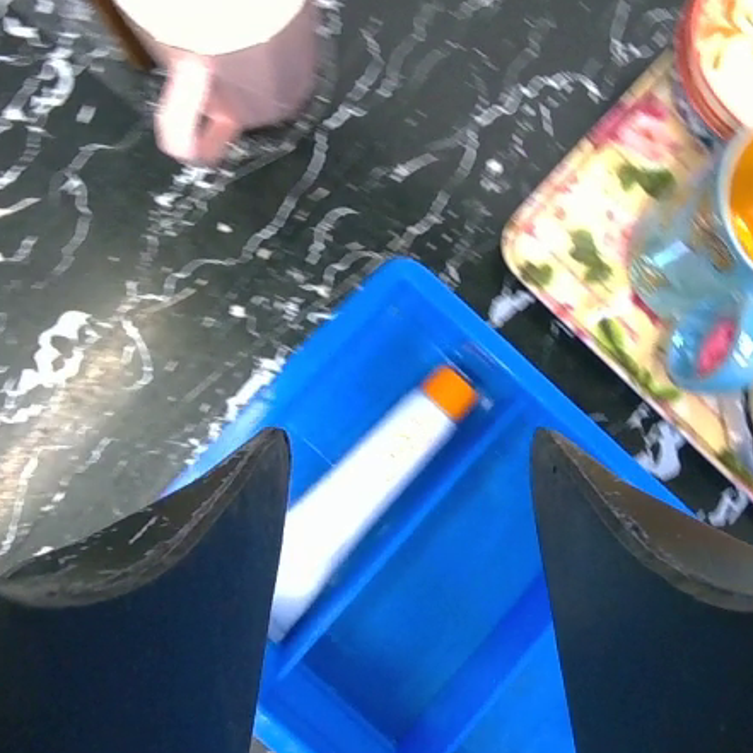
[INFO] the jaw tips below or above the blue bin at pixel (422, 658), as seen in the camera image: above
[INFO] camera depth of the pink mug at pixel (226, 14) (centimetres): 27
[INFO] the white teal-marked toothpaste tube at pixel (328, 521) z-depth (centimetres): 35
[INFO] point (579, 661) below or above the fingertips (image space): below
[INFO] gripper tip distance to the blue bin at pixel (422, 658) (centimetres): 26
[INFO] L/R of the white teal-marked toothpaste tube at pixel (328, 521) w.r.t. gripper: left
